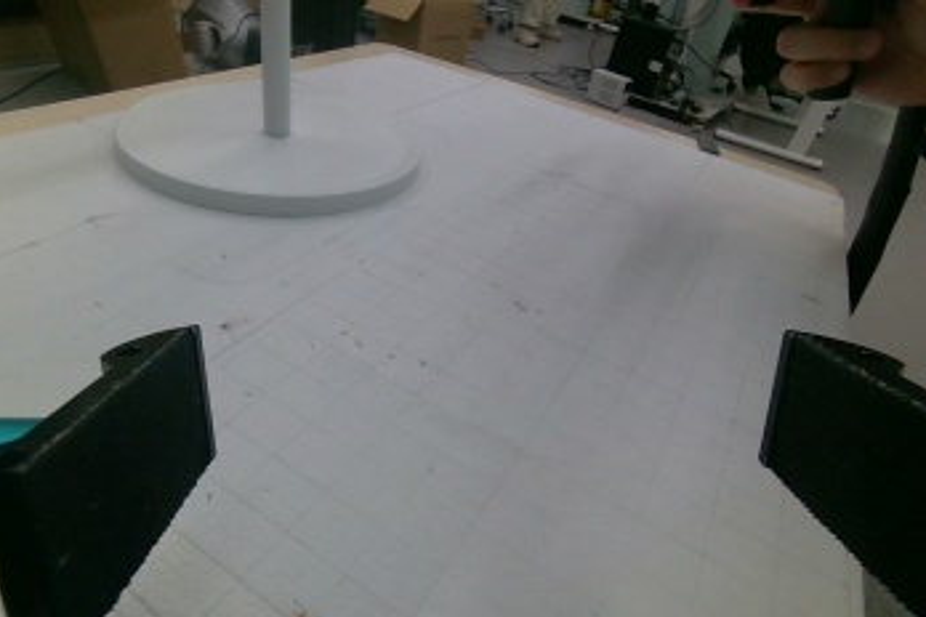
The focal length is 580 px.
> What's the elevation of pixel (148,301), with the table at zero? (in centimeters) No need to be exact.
0
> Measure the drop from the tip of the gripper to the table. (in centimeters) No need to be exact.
10
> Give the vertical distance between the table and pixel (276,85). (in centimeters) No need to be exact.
5
